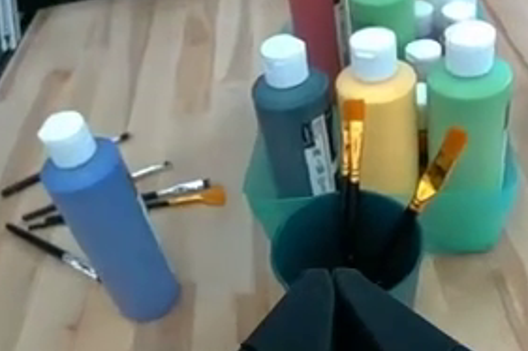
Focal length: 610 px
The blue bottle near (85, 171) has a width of four centimetres.
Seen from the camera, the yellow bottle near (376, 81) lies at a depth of thirty-six centimetres.
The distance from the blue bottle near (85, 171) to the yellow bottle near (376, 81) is eighteen centimetres.
